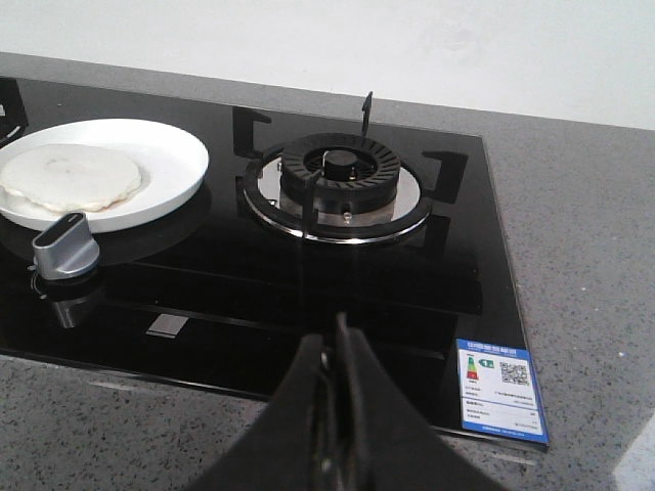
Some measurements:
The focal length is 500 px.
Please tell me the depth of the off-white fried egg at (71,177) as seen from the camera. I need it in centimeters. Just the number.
42.2
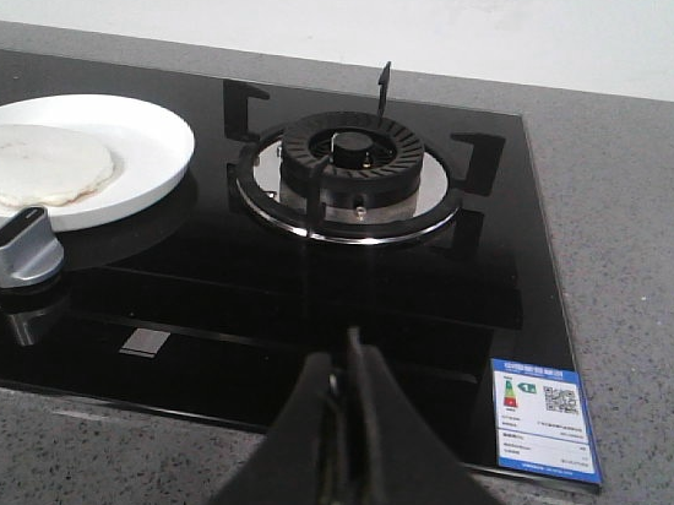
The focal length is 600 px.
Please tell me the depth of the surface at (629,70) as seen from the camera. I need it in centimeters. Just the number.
67.2
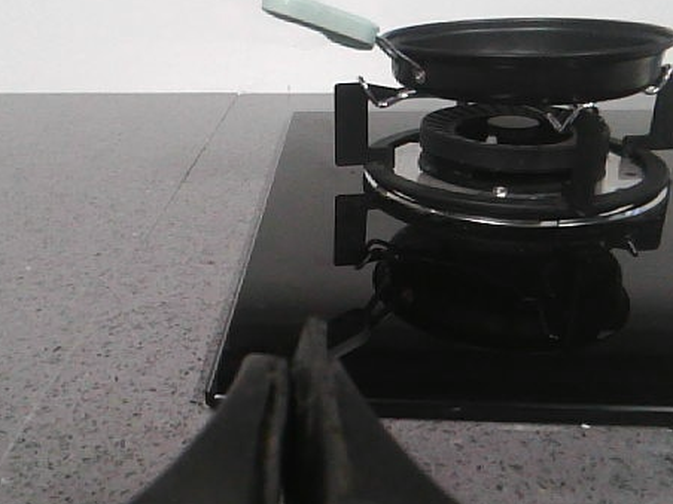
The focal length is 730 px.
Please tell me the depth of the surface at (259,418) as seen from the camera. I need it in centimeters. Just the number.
9.6
